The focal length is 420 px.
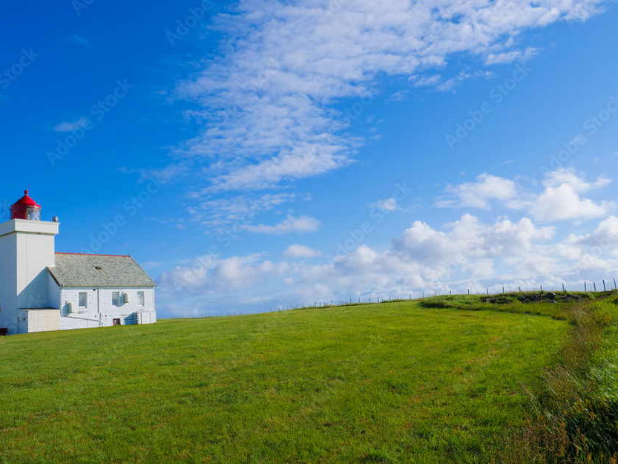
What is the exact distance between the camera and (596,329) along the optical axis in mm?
17225

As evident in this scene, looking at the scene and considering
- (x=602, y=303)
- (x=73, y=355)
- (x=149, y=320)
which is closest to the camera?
(x=73, y=355)

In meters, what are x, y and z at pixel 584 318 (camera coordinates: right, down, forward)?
(13.78, 4.35, 21.89)

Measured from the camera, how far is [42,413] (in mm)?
10397

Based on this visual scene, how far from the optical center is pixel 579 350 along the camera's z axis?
1338cm

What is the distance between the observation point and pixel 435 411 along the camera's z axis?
31.3 feet

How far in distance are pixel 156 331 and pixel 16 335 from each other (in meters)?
16.4

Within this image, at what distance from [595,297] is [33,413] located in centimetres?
3961

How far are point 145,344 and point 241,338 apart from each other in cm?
529

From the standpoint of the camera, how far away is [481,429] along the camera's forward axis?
8.46 metres

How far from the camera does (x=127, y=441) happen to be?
841 centimetres

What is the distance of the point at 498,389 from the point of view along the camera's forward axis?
10.9 metres

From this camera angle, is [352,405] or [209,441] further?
[352,405]

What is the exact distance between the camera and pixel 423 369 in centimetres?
1334

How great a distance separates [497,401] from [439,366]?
3707 millimetres

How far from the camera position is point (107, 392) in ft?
39.7

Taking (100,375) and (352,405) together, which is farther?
(100,375)

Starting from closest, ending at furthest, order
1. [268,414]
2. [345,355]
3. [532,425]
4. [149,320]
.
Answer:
[532,425], [268,414], [345,355], [149,320]

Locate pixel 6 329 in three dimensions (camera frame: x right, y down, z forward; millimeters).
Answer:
(-29259, 9504, 38800)

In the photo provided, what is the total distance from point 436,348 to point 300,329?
9666 mm

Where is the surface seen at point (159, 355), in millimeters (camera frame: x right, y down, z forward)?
(-6530, 5404, 17843)

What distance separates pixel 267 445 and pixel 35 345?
23104 millimetres

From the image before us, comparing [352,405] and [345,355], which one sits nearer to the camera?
[352,405]
